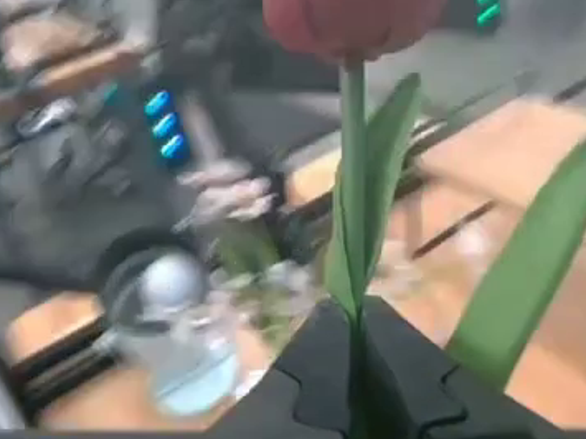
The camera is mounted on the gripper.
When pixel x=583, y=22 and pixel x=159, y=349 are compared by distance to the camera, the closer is pixel x=159, y=349.
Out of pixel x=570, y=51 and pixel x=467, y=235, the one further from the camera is pixel x=570, y=51.
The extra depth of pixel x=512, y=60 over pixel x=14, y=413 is 97.0 in.
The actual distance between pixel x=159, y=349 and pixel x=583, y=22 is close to 143.0 in.
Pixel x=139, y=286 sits 18.1 in from the camera.
